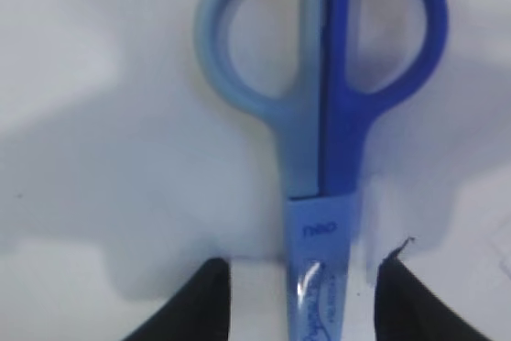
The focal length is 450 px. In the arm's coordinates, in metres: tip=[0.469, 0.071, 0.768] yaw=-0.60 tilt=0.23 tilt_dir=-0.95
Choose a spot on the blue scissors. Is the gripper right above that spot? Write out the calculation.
Blue scissors: pixel (320, 150)
Spot straight below the gripper: (301, 290)
Gap right in the image ≈ 0.005 m
Gap up in the image ≈ 0.039 m
Image right, in the arm's axes = (cos(yaw), sin(yaw)) = (cos(-0.60), sin(-0.60)) = (0.825, -0.565)
Image up, in the arm's axes = (-sin(yaw), cos(yaw)) = (0.565, 0.825)
Move = gap right * image right + gap up * image up = 0.005 * (0.825, -0.565) + 0.039 * (0.565, 0.825) = (0.026, 0.029) m
New position = tip + move = (0.469, 0.071) + (0.026, 0.029) = (0.495, 0.100) m
Distance to move = sqrt(0.026^2 + 0.029^2) = 0.039 m
Lined up (within 0.02 m)? 0.039 >= 0.02, so no
